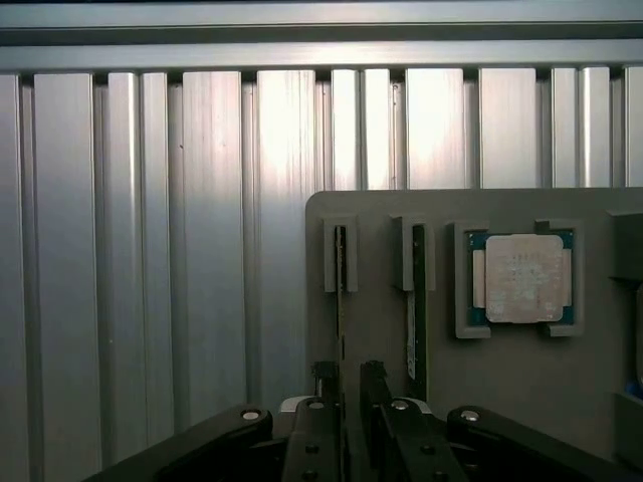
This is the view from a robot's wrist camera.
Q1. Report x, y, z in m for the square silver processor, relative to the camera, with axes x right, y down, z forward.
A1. (0.099, 0.010, 0.190)

